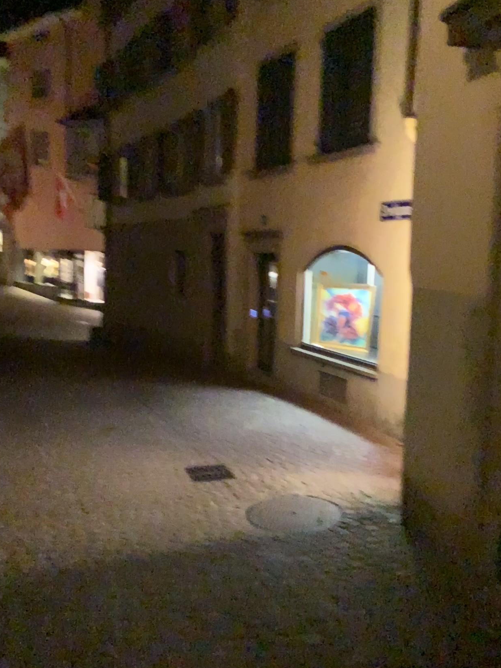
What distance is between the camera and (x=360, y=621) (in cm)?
326

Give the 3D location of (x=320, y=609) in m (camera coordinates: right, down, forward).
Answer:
(0.36, 1.42, 3.38)

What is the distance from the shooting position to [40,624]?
317cm

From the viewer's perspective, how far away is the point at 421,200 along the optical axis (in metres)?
4.32

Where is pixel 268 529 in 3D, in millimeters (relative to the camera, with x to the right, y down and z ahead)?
(125, 1334, 4446)

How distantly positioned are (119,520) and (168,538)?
471 mm

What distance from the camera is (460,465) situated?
12.7ft

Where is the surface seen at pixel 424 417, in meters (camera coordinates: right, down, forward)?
(1.15, 0.55, 4.29)

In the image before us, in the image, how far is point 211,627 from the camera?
3173mm

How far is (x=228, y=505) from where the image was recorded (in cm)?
489

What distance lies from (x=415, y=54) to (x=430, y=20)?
0.88 ft

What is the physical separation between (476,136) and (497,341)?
46.6 inches

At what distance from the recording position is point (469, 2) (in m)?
3.33

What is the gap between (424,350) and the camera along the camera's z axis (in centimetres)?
429

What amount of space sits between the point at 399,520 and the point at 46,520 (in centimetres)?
245

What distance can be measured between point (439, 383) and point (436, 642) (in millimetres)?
1567

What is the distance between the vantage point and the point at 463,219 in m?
3.82
